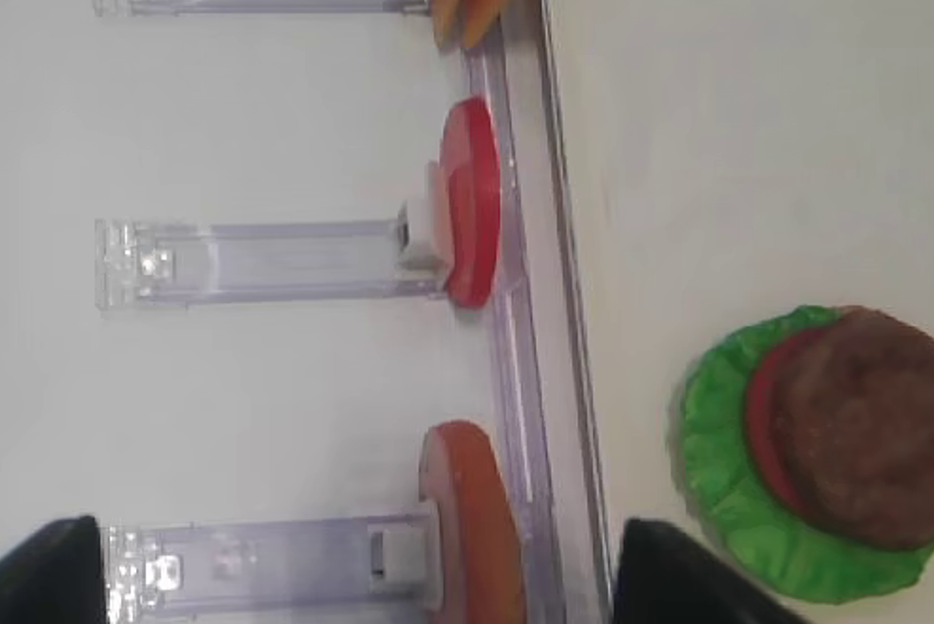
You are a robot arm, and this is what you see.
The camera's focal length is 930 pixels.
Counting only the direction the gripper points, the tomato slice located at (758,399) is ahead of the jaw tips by 0.237 m.
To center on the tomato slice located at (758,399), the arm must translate right.
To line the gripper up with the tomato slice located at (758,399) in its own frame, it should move 0.164 m right and 0.090 m down.
